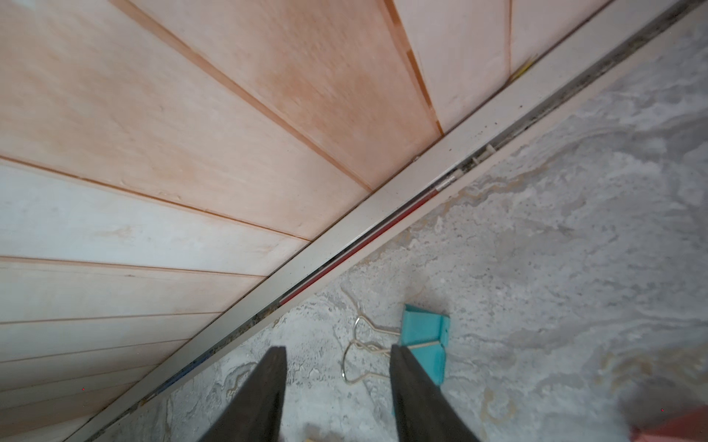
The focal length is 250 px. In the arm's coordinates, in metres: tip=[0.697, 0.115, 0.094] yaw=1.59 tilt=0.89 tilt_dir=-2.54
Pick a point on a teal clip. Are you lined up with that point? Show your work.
Teal clip: pixel (423, 336)
Spot straight below the gripper: (401, 333)
Offset right in the image ≈ 0.013 m
Offset up in the image ≈ 0.001 m
Image right, in the arm's axes = (cos(yaw), sin(yaw)) = (cos(1.59), sin(1.59)) = (-0.019, 1.000)
Image up, in the arm's axes = (-sin(yaw), cos(yaw)) = (-1.000, -0.019)
Move = offset right × image right + offset up × image up = 0.013 × (-0.019, 1.000) + 0.001 × (-1.000, -0.019) = (-0.001, 0.013) m
New position = tip + move = (0.697, 0.115) + (-0.001, 0.013) = (0.696, 0.128) m
Length of the move = √((-0.001)² + 0.013²) = 0.013 m
Lined up (within 0.02 m)? 0.013 < 0.02, so yes
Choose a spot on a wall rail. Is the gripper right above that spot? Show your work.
Wall rail: pixel (345, 233)
Spot straight below the gripper: (401, 333)
Offset right in the image ≈ -0.050 m
Offset up in the image ≈ 0.064 m
Image right, in the arm's axes = (cos(yaw), sin(yaw)) = (cos(1.59), sin(1.59)) = (-0.019, 1.000)
Image up, in the arm's axes = (-sin(yaw), cos(yaw)) = (-1.000, -0.019)
Move = offset right × image right + offset up × image up = -0.050 × (-0.019, 1.000) + 0.064 × (-1.000, -0.019) = (-0.063, -0.051) m
New position = tip + move = (0.697, 0.115) + (-0.063, -0.051) = (0.634, 0.064) m
Length of the move = √((-0.063)² + (-0.051)²) = 0.081 m
Lined up (within 0.02 m)? 0.081 ≥ 0.02, so no
